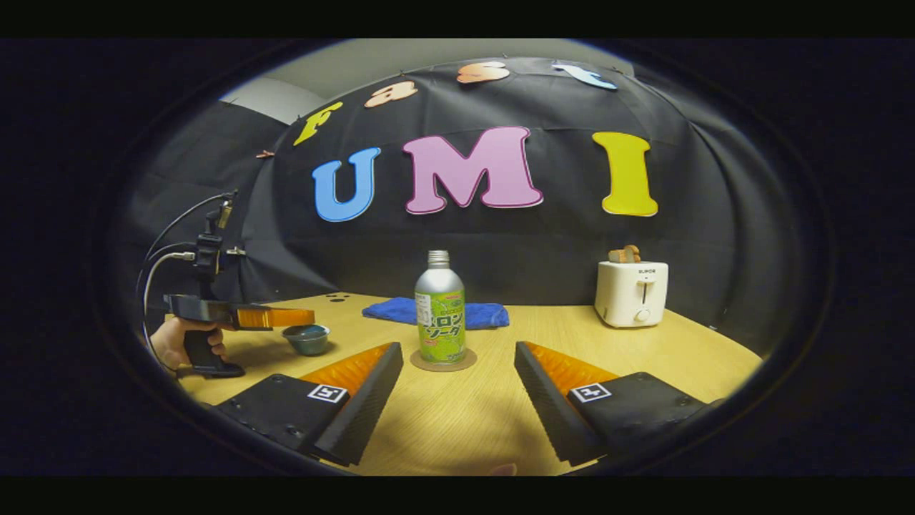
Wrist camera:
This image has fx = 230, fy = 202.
A point one quarter of the way from the bottle at (439, 287) toward the white toaster at (630, 297) lies on which side of the bottle at (439, 287), right or left?
a. right
b. left
Answer:
a
If a robot sorting these two by position mixed up its rule and ordered them right-to-left instead of left-to-right, which comes first, the white toaster at (630, 297) or the bottle at (439, 287)?
a. the bottle
b. the white toaster
Answer:
b
